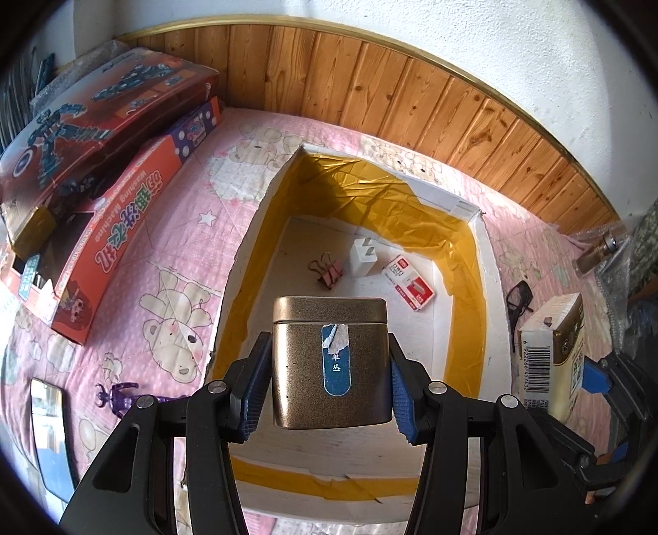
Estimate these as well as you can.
Taking depth into account, the point at [349, 345] and the point at [206, 98] are 483 millimeters apart.
Subtracting the depth of the point at [349, 345] from that of the point at [230, 154] gives 291 millimeters.
The camera is separated from the point at [342, 109] by 468 millimeters.
The camera is separated from the point at [206, 98] by 344 millimeters.
The point at [344, 94] sits deeper in the scene than the point at [388, 236], by 102 millimeters.
From the viewpoint of this photo, the point at [229, 418] is 65 millimeters away.
